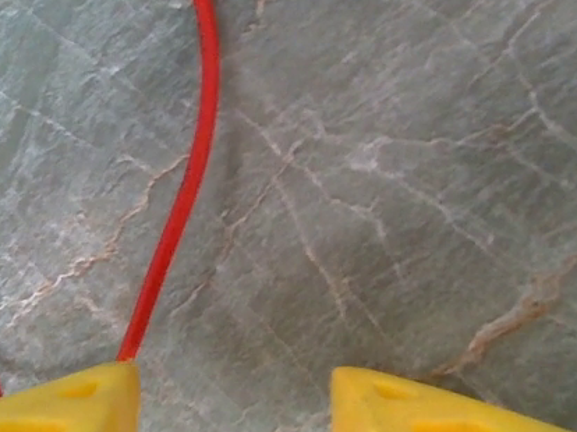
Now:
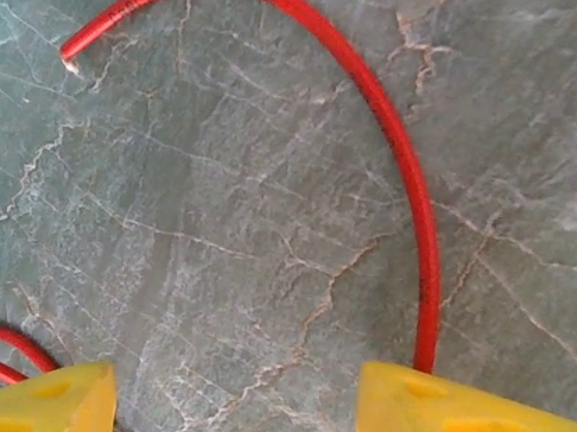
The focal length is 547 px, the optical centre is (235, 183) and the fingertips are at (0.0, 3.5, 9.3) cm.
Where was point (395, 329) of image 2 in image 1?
[194, 239]
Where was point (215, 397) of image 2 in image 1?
[33, 280]
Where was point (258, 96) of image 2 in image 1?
out of view
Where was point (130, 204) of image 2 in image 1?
[1, 76]
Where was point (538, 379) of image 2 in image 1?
[302, 311]
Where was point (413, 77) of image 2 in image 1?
out of view
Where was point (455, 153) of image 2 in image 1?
[276, 77]
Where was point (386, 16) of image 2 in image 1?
out of view
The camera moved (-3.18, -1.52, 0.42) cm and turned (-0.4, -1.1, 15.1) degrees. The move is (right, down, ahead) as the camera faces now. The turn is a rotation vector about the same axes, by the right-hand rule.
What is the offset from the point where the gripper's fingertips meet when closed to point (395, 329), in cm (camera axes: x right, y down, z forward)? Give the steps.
Same point in image 1: (194, 239)
Lens distortion: small
Without the rotation = (194, 239) rotated by (0.4, 1.1, -15.1) degrees = (220, 242)
Parallax in x = 220 - 395 = -175 px
Pixels from centre = 220 - 235 = -15 px
Depth = (focal length × move right - pixels from centre × move ahead) / parallax = (547 × (-3.18) - (-15) × 0.42) / (-175) = (-1739.46 - (-6.3)) / (-175) = -1733.16 / (-175) = 9.9 cm
Right of the camera = (x - centre x) × depth / focal length = (395 - 235) × 9.9 / 547 = 2.9 cm
Down from the camera = (y - centre y) × depth / focal length = (329 - 183) × 9.9 / 547 = 2.6 cm
From the fingertips = (right, down, depth) - fingertips = (2.9, 2.6, 9.9) - (0.0, 3.5, 9.3) = (2.9, -0.9, 0.6) cm
If I closed now, would that point be between the fingertips? maybe
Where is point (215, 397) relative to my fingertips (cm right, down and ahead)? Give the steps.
Same point in image 1: (33, 280)
Lens distortion: small
Without the rotation = (33, 280) rotated by (0.4, 1.1, -15.1) degrees = (76, 323)
Parallax in x = 76 - 215 = -139 px
Pixels from centre = 76 - 235 = -159 px
Depth = (focal length × move right - pixels from centre × move ahead) / parallax = (547 × (-3.18) - (-159) × 0.42) / (-139) = (-1739.46 - (-66.78)) / (-139) = -1672.68 / (-139) = 12.0 cm
Right of the camera = (x - centre x) × depth / focal length = (215 - 235) × 12.0 / 547 = -0.4 cm
Down from the camera = (y - centre y) × depth / focal length = (397 - 183) × 12.0 / 547 = 4.7 cm
From the fingertips = (right, down, depth) - fingertips = (-0.4, 4.7, 12.0) - (0.0, 3.5, 9.3) = (-0.4, 1.2, 2.7) cm
If I closed now, would that point be between the fingertips? no
